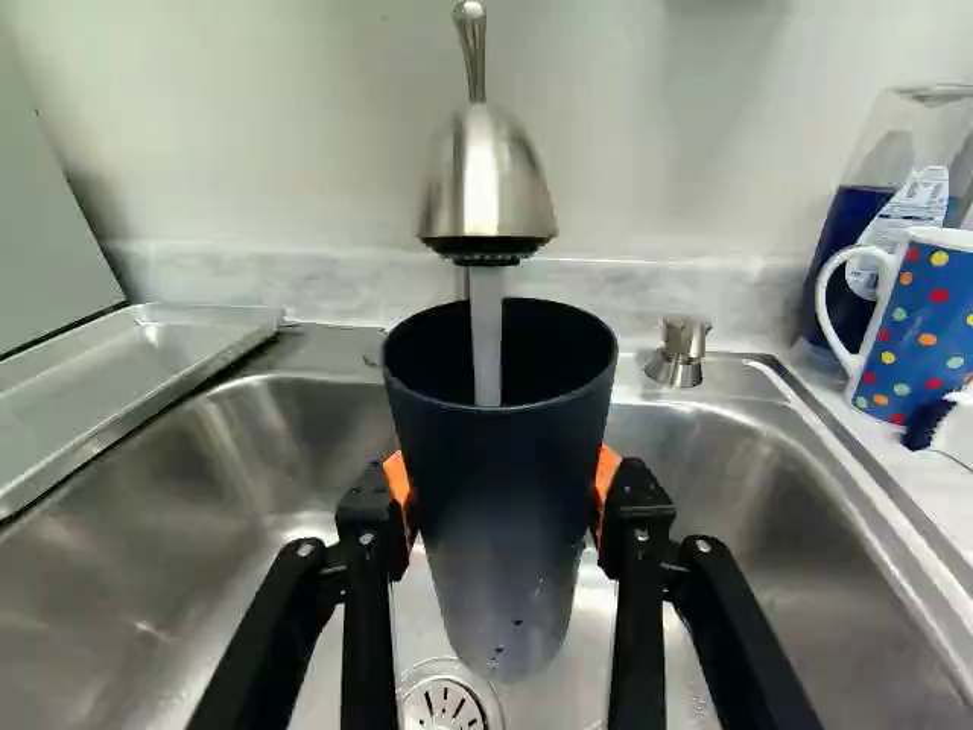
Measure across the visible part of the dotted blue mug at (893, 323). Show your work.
True size ≈ 13.4 cm
Edge pixels: (893, 254), (893, 423)
Apparent size = 423 - 254 = 169 px
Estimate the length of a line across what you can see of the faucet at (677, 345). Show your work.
True size ≈ 6.5 cm
Edge pixels: (671, 385), (683, 317)
Apparent size = sqrt((683 - 671)^2 + (385 - 317)^2) = 69 px
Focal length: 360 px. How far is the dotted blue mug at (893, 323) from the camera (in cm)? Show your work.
Distance from the camera = focal length * true size / apparent size = 360 * 13.4 / 169 = 28.5 cm
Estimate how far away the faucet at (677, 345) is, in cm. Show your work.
Distance from the camera = focal length * true size / apparent size = 360 * 6.5 / 69 = 33.9 cm
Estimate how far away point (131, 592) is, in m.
0.28
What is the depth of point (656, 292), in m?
0.41
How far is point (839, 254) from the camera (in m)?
0.29
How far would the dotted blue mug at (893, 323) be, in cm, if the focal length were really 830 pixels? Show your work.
Distance from the camera = focal length * true size / apparent size = 830 * 13.4 / 169 = 65.8 cm
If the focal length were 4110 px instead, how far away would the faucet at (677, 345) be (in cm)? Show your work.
Distance from the camera = focal length * true size / apparent size = 4110 * 6.5 / 69 = 387.2 cm
